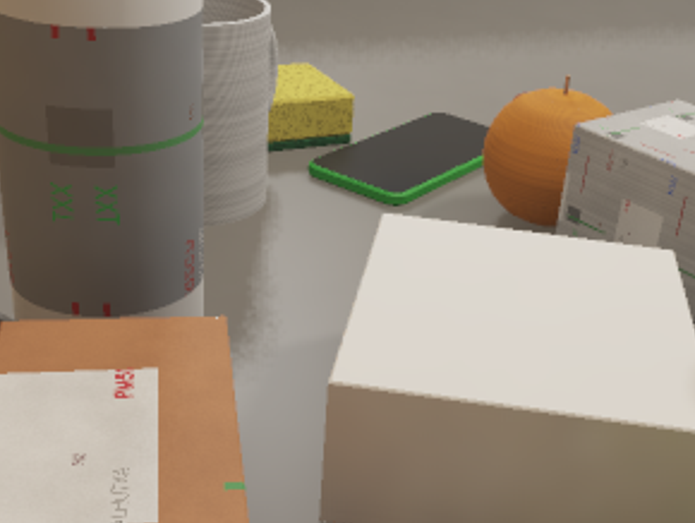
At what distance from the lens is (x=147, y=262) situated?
0.401 meters

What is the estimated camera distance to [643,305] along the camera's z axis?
1.308ft

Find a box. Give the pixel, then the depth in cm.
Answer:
(693, 200), 47.9 cm

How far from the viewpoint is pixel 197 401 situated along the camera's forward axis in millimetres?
303

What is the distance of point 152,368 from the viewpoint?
31.7cm

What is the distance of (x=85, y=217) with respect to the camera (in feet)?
1.264

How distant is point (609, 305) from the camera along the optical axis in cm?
39.7

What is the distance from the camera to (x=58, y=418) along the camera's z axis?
0.960ft
